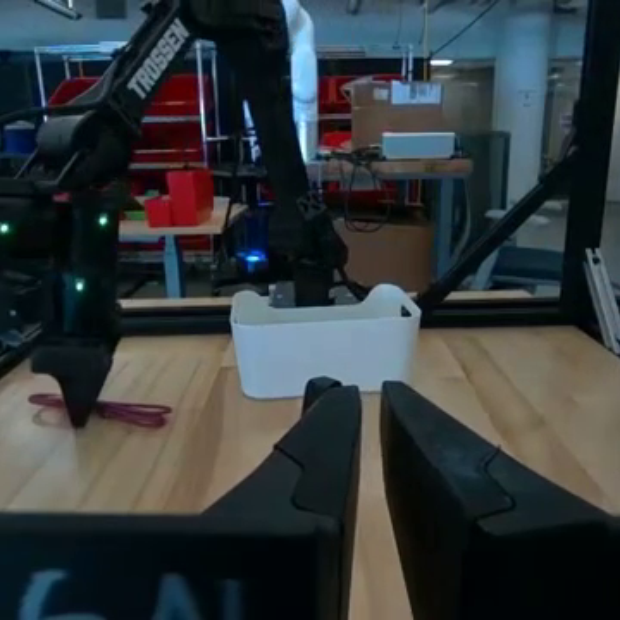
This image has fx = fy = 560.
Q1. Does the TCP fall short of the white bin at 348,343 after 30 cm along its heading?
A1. yes

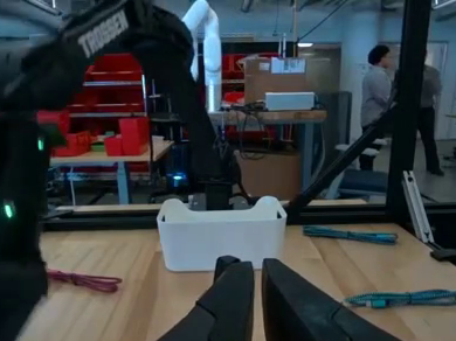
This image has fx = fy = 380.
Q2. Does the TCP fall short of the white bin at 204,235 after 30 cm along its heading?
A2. yes

